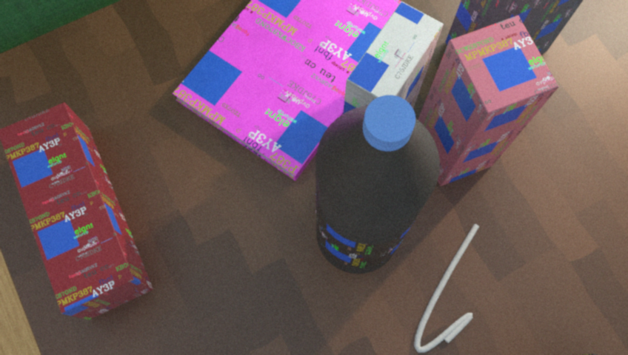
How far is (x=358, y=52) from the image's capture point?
0.705m

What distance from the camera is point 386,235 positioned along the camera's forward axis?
0.473 metres

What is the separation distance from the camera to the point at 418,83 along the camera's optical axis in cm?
61.3

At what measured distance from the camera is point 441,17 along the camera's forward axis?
2.427 ft

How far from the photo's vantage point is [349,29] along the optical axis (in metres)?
0.714

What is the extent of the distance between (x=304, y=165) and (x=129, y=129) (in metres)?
0.203

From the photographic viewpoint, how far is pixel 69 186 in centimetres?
60.3

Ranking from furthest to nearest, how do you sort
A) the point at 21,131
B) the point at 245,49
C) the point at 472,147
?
the point at 245,49
the point at 21,131
the point at 472,147

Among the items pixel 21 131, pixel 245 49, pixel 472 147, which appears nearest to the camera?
pixel 472 147

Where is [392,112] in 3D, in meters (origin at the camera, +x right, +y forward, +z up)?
(0.046, 0.365, 0.038)

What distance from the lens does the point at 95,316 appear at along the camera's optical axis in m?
0.632

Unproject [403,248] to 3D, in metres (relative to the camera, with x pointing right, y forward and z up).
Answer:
(0.095, 0.655, -0.075)

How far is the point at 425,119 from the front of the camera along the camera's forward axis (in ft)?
2.102

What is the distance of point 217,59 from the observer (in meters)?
0.703

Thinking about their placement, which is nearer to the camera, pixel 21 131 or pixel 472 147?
pixel 472 147

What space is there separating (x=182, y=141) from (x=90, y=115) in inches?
4.38

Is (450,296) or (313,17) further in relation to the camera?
(313,17)

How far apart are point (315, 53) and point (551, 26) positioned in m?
0.254

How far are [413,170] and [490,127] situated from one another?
0.157 metres

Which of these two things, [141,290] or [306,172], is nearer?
[141,290]

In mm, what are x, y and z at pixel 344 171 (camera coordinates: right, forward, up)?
(20, 408, 4)

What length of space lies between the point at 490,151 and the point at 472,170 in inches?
2.13

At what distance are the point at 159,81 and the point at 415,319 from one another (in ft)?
1.279
